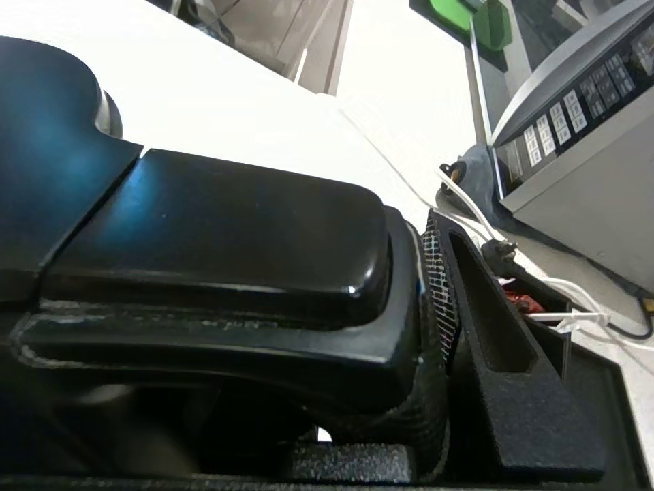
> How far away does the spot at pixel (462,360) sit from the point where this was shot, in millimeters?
Roughly 80 millimeters
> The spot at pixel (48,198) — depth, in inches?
Roughly 2.5 inches
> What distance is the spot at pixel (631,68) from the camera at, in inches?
Roughly 17.0 inches
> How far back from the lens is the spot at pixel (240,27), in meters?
Roughly 1.505 meters
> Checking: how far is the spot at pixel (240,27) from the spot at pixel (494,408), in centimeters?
Roughly 165.6 centimeters
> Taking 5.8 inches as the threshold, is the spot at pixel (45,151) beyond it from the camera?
No
